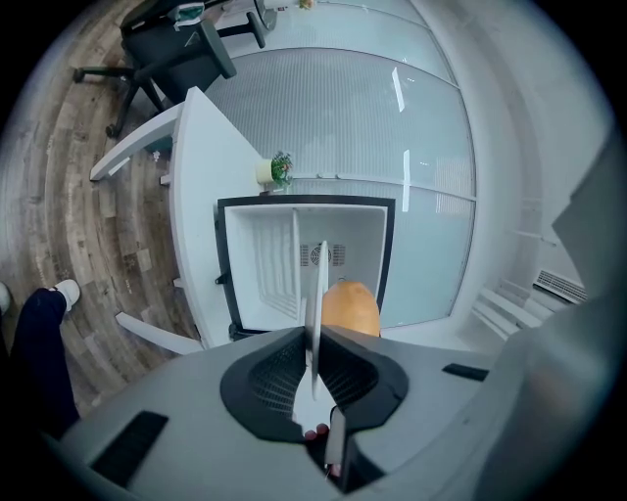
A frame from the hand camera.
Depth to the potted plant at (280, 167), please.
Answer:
65.3 centimetres
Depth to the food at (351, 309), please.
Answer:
12.4 centimetres
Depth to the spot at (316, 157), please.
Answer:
75.2 centimetres
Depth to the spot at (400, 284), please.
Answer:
94.9 centimetres
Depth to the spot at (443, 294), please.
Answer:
99.3 centimetres
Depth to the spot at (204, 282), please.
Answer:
30.8 centimetres
